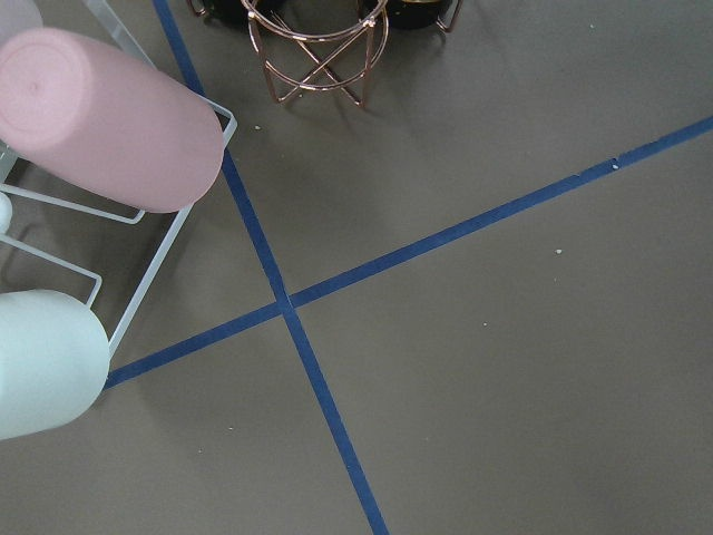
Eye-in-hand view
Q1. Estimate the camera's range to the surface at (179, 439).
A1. 356 mm.

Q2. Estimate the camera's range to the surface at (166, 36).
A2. 381 mm.

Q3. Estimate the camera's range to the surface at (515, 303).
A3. 373 mm.

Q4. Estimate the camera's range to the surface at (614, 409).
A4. 369 mm.

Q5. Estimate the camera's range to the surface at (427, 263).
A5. 373 mm.

